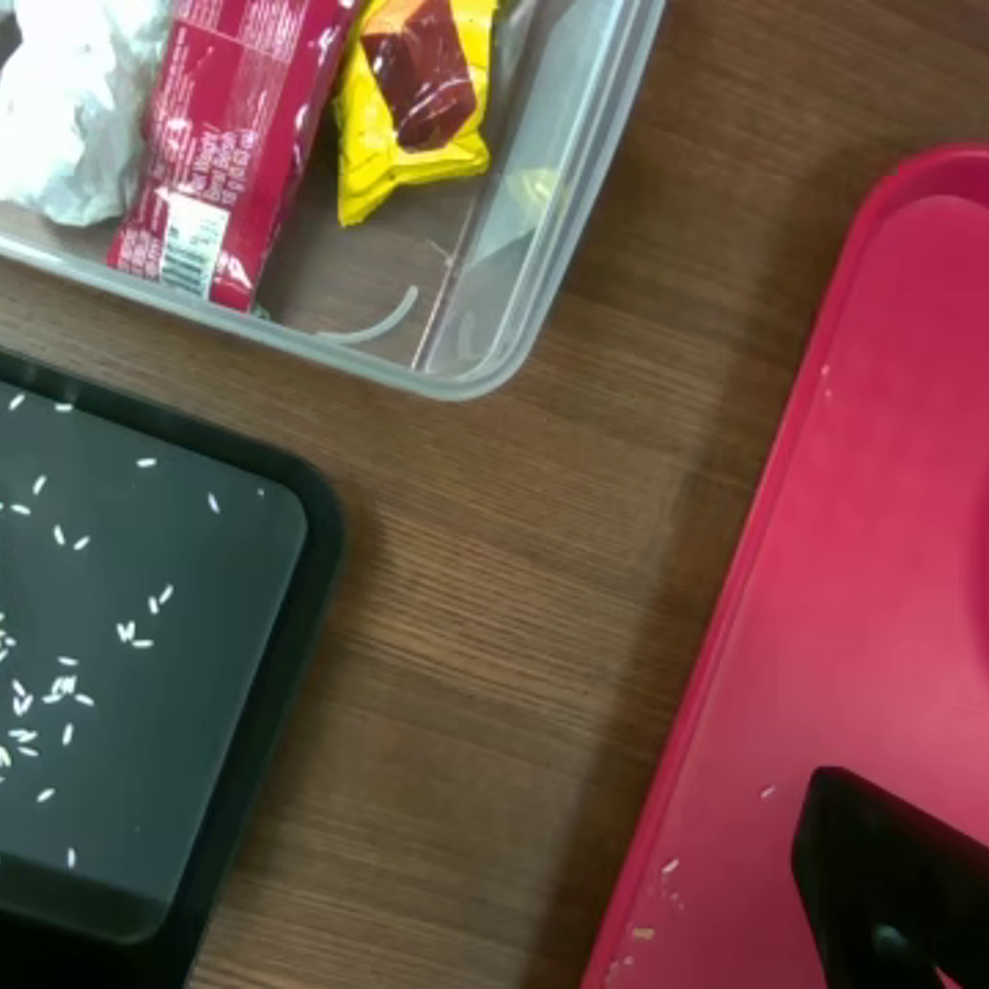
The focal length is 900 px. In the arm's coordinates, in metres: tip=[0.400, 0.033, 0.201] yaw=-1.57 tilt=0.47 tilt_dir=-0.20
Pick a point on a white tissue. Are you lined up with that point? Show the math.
White tissue: at (56, 141)
Spot straight below the gripper: (309, 597)
Gap right in the image ≈ -0.071 m
Gap up in the image ≈ 0.128 m
Image right, in the arm's axes = (cos(yaw), sin(yaw)) = (cos(-1.57), sin(-1.57)) = (0.001, -1.000)
Image up, in the arm's axes = (-sin(yaw), cos(yaw)) = (1.000, 0.001)
Move = gap right × image right + gap up × image up = -0.071 × (0.001, -1.000) + 0.128 × (1.000, 0.001) = (0.128, 0.071) m
Goal = tip + move = (0.400, 0.033) + (0.128, 0.071) = (0.528, 0.104) m
Length of the move = √(0.128² + 0.071²) = 0.146 m
Lined up (within 0.02 m)? 0.146 ≥ 0.02, so no
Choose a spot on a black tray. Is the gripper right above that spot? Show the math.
Black tray: at (37, 924)
Spot straight below the gripper: (309, 597)
Gap right in the image ≈ -0.089 m
Gap up in the image ≈ -0.109 m
Image right, in the arm's axes = (cos(yaw), sin(yaw)) = (cos(-1.57), sin(-1.57)) = (0.001, -1.000)
Image up, in the arm's axes = (-sin(yaw), cos(yaw)) = (1.000, 0.001)
Move = gap right × image right + gap up × image up = -0.089 × (0.001, -1.000) + (-0.109) × (1.000, 0.001) = (-0.109, 0.089) m
Goal = tip + move = (0.400, 0.033) + (-0.109, 0.089) = (0.291, 0.122) m
Length of the move = √((-0.109)² + 0.089²) = 0.141 m
Lined up (within 0.02 m)? 0.141 ≥ 0.02, so no
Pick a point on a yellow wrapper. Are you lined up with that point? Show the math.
Yellow wrapper: at (410, 105)
Spot straight below the gripper: (309, 597)
Gap right in the image ≈ 0.027 m
Gap up in the image ≈ 0.150 m
Image right, in the arm's axes = (cos(yaw), sin(yaw)) = (cos(-1.57), sin(-1.57)) = (0.001, -1.000)
Image up, in the arm's axes = (-sin(yaw), cos(yaw)) = (1.000, 0.001)
Move = gap right × image right + gap up × image up = 0.027 × (0.001, -1.000) + 0.150 × (1.000, 0.001) = (0.150, -0.027) m
Goal = tip + move = (0.400, 0.033) + (0.150, -0.027) = (0.550, 0.006) m
Length of the move = √(0.150² + (-0.027)²) = 0.152 m
Lined up (within 0.02 m)? 0.152 ≥ 0.02, so no
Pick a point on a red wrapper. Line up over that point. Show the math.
Red wrapper: at (251, 59)
Spot straight below the gripper: (309, 597)
Gap right in the image ≈ -0.020 m
Gap up in the image ≈ 0.156 m
Image right, in the arm's axes = (cos(yaw), sin(yaw)) = (cos(-1.57), sin(-1.57)) = (0.001, -1.000)
Image up, in the arm's axes = (-sin(yaw), cos(yaw)) = (1.000, 0.001)
Move = gap right × image right + gap up × image up = -0.020 × (0.001, -1.000) + 0.156 × (1.000, 0.001) = (0.156, 0.020) m
Goal = tip + move = (0.400, 0.033) + (0.156, 0.020) = (0.556, 0.053) m
Length of the move = √(0.156² + 0.020²) = 0.157 m
Already lined up (within 0.02 m)? 0.157 ≥ 0.02, so no
